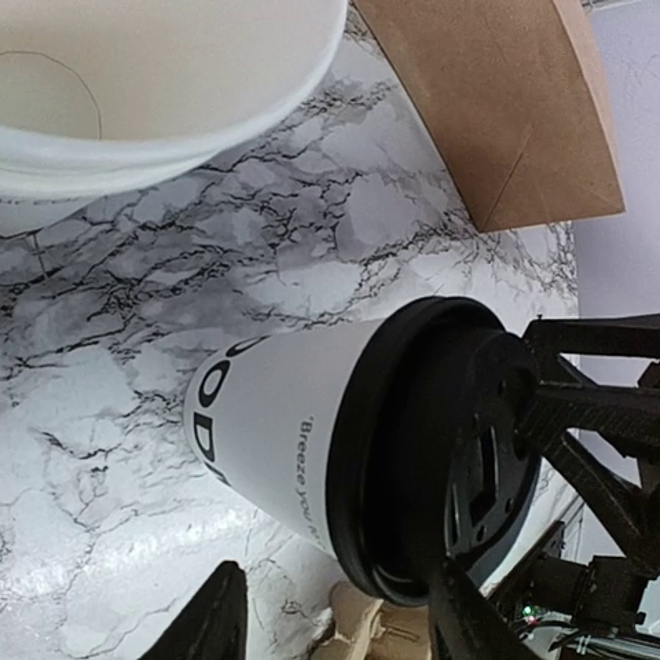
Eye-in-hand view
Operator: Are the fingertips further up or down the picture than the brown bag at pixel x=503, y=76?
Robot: down
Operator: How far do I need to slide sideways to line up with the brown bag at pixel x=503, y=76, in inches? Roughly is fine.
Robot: 4 inches right
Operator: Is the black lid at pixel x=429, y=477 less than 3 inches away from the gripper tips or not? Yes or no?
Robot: yes
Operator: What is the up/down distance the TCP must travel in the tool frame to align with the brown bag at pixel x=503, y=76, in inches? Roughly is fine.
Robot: 5 inches up
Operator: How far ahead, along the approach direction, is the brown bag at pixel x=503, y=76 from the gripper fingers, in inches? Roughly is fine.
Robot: roughly 9 inches
